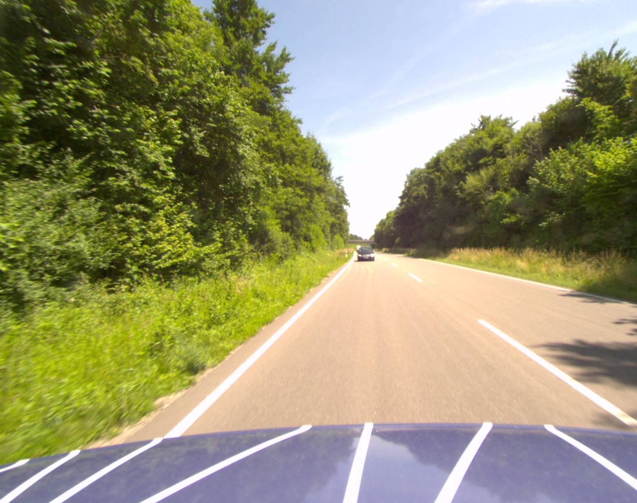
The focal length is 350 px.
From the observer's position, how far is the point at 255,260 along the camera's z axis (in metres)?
20.8

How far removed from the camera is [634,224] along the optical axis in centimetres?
1326

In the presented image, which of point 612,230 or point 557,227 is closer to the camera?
point 612,230

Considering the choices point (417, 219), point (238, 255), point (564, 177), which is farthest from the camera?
point (417, 219)

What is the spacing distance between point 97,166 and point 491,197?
3059 centimetres

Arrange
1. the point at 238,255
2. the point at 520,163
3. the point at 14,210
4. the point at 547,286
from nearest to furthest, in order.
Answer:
1. the point at 14,210
2. the point at 547,286
3. the point at 238,255
4. the point at 520,163

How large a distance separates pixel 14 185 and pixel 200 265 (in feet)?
20.4

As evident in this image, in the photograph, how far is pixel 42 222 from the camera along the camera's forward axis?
7.86 metres

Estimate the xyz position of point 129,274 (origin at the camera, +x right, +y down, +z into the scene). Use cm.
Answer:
(-475, 59, 992)

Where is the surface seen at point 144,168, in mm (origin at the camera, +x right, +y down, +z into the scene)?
(-4504, -2211, 10196)

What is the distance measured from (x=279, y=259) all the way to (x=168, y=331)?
15.9 m

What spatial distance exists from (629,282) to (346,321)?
8.66m

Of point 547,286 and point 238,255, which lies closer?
point 547,286

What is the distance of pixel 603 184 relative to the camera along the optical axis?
47.0 ft

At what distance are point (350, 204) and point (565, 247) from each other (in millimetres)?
48769

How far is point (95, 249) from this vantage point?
901 cm

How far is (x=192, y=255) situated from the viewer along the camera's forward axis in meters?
12.1

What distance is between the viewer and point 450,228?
1710 inches

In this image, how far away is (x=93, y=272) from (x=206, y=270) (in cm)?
449

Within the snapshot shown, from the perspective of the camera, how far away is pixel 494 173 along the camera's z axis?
29.2 meters

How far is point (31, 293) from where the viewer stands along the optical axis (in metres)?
7.05

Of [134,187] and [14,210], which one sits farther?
[134,187]

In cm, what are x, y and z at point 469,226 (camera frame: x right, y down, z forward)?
(1621, -270, 3520)
